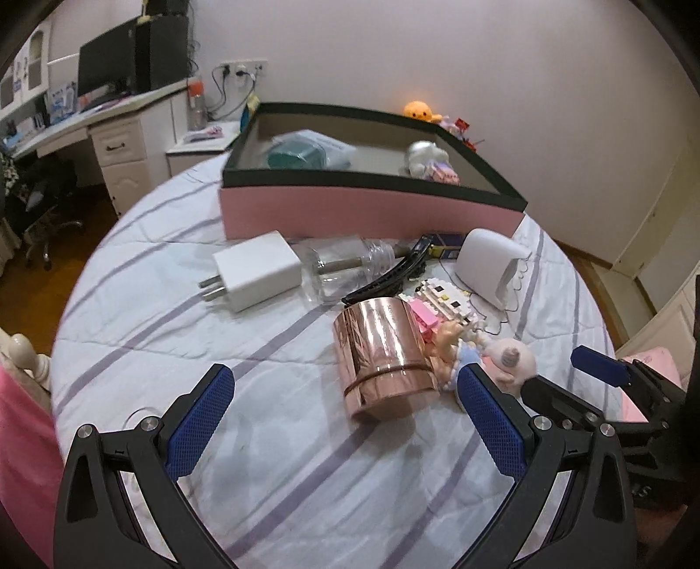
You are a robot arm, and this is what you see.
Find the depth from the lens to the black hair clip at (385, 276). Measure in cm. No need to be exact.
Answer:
18
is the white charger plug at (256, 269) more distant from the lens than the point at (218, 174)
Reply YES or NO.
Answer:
NO
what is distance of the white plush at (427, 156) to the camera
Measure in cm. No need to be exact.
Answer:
27
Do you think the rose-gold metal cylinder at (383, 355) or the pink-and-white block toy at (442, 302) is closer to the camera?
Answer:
rose-gold metal cylinder
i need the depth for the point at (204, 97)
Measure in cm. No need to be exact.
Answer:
95
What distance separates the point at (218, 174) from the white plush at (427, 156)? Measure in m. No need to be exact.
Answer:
0.23
